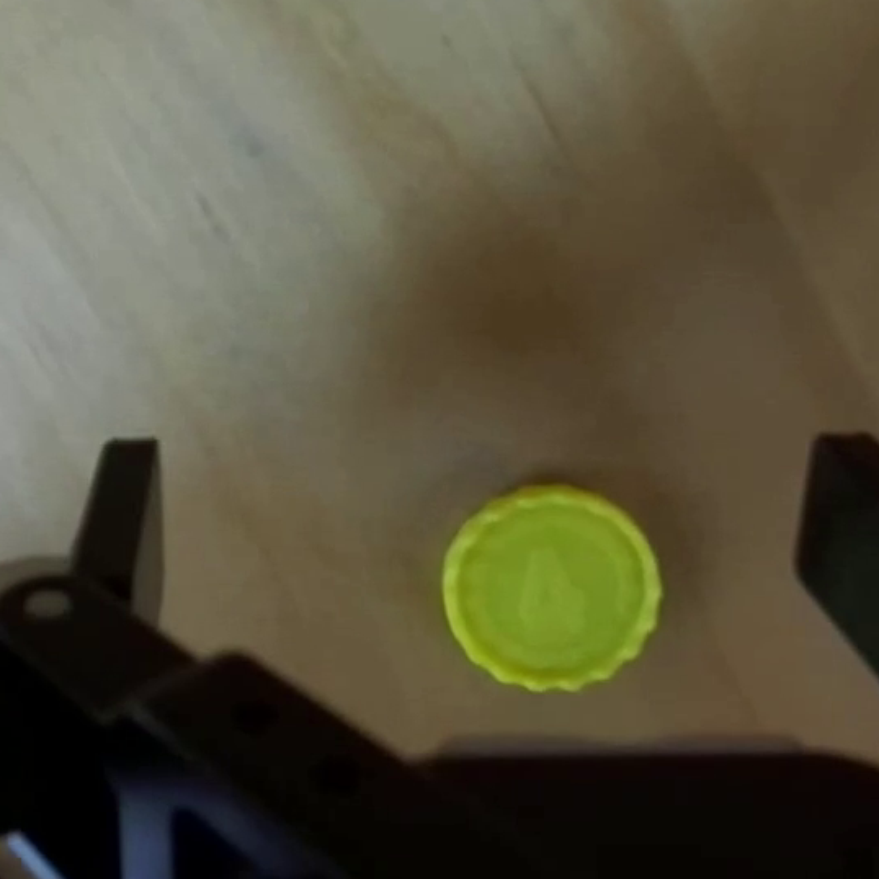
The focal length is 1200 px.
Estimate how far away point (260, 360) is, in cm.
18.1
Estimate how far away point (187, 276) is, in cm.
17.9
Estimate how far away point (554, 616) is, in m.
0.181
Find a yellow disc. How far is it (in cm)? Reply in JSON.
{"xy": [551, 561], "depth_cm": 18.0}
